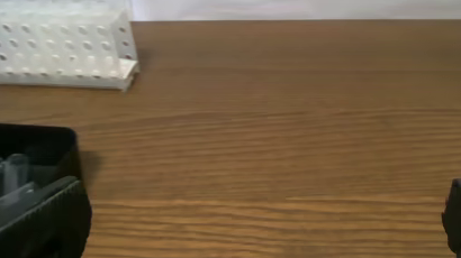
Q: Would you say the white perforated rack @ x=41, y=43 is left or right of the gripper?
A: I'm going with left.
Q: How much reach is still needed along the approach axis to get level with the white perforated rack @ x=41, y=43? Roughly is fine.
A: Roughly 33 cm ahead of the tips.
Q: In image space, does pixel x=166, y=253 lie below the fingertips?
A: Yes.
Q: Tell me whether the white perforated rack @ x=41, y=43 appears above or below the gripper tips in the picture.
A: The white perforated rack @ x=41, y=43 appears above the gripper tips in the picture.
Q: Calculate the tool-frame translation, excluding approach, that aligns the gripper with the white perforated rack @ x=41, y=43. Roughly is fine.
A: Shift 28 cm to the left and 9 cm down.
